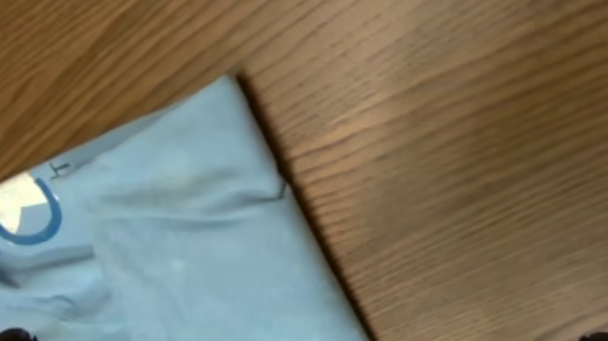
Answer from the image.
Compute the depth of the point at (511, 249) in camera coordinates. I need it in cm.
32.1 centimeters.

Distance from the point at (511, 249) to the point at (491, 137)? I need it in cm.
6.6 centimeters.

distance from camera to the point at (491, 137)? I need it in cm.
30.9 centimeters.

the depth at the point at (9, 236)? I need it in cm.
39.9 centimeters.

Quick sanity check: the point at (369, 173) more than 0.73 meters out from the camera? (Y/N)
N.

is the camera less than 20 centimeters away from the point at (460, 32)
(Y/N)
N.

